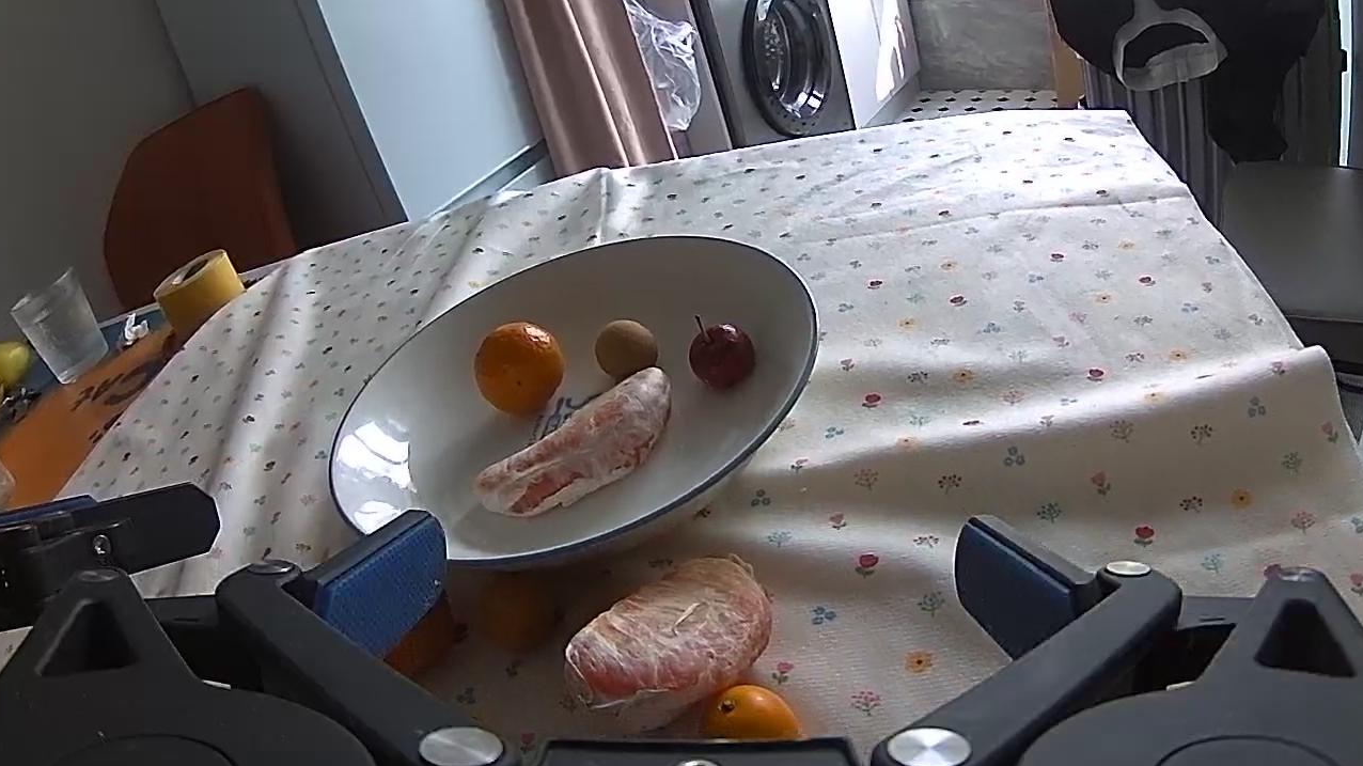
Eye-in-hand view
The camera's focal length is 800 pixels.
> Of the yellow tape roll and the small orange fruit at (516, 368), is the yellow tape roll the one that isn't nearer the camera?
Yes
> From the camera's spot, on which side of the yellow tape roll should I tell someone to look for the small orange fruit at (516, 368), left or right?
Right
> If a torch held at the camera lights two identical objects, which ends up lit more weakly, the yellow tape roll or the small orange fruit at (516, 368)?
The yellow tape roll
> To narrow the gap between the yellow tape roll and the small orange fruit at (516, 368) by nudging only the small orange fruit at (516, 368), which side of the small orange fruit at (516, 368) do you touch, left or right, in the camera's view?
Right
